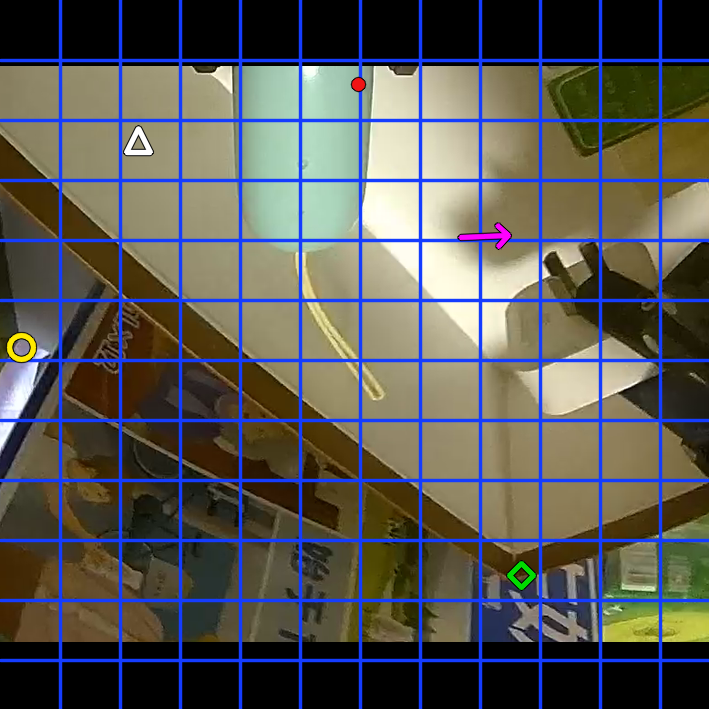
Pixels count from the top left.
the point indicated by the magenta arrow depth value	28.6 cm
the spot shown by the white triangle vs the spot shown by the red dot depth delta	6.4 cm
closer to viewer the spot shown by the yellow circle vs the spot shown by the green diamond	the spot shown by the green diamond
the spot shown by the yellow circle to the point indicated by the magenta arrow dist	29.5 cm
